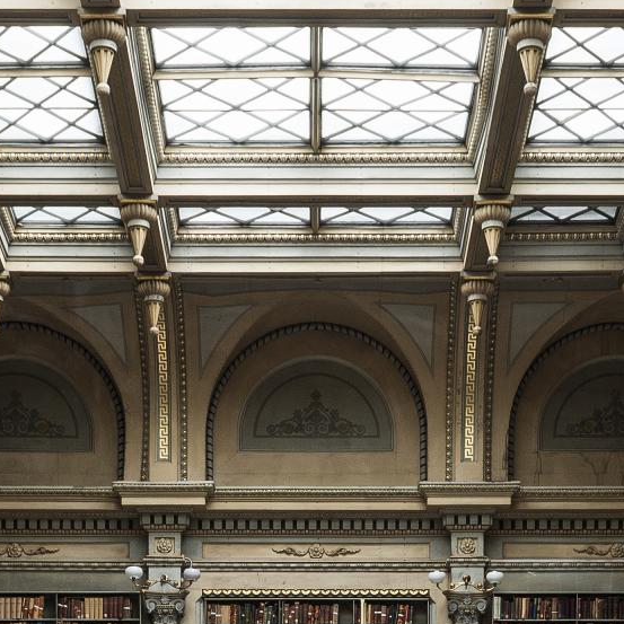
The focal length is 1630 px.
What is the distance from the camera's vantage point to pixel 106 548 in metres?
19.6

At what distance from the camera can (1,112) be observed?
1597cm

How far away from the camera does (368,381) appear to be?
2018 centimetres

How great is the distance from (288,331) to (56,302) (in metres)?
2.85

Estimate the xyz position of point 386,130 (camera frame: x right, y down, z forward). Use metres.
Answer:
(0.74, -1.82, 16.32)

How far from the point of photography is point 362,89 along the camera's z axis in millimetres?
15640

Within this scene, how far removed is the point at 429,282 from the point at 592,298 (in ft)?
6.33

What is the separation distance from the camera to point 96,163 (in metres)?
16.3

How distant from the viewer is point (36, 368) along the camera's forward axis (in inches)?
794

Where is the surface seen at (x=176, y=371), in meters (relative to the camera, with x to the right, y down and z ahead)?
(-1.62, 0.72, 19.58)

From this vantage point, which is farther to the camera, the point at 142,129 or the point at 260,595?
the point at 260,595

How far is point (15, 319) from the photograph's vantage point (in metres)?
20.0

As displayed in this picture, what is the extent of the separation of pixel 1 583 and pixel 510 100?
8.91 metres

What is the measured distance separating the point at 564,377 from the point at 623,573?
8.14 ft

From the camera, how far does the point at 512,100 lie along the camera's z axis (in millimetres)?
14418

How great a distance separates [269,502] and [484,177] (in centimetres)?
555

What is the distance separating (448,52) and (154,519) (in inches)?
287

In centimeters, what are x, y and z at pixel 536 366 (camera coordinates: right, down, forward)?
(275, 66, 2001)

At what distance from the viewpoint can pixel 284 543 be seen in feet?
64.0

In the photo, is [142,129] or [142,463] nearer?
[142,129]

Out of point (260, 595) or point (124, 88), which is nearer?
point (124, 88)
